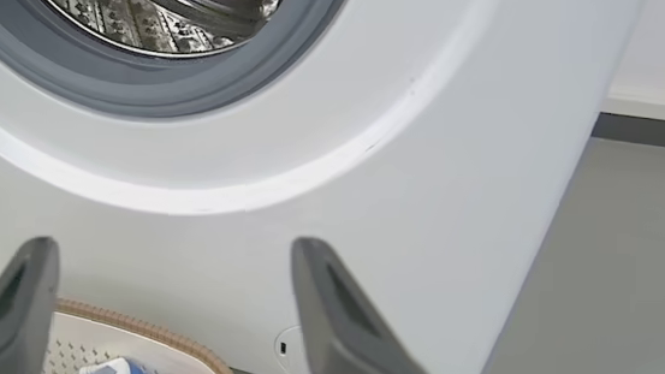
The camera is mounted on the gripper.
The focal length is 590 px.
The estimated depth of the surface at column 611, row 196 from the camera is 937mm.
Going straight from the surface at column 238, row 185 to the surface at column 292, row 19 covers 140mm.
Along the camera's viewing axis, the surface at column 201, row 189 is 474mm out.
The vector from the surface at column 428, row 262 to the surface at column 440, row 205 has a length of 54mm.
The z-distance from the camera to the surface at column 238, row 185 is 463mm.
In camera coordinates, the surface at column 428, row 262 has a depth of 457mm.
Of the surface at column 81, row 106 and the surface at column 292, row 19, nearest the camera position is the surface at column 292, row 19.
